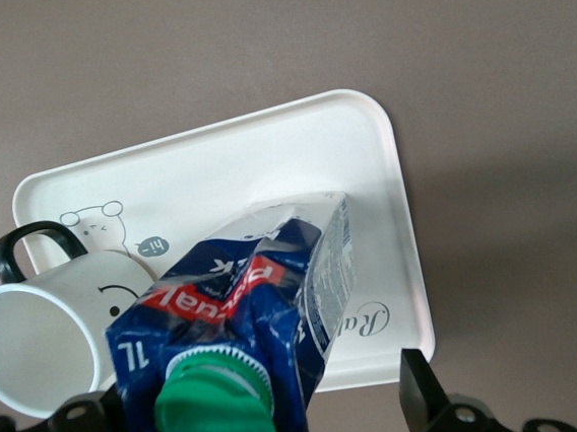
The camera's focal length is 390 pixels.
1. you're the gripper. is the milk located at (250, 305) less than 3 centimeters from your fingertips?
[1] Yes
[2] No
2
